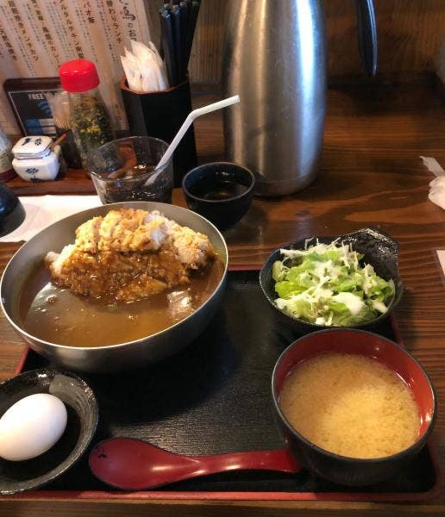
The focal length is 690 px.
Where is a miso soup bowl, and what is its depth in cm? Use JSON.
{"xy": [371, 350], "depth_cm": 51.3}
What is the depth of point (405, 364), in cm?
49.6
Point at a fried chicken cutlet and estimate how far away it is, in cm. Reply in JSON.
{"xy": [129, 255], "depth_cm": 59.2}
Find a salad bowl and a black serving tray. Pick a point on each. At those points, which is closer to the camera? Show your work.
Salad bowl: at (369, 254), depth: about 60.4 cm
Black serving tray: at (220, 410), depth: about 52.5 cm
Compare the depths: 52.5 < 60.4
Closer to the camera: black serving tray
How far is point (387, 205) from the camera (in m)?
0.717
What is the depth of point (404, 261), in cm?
64.4
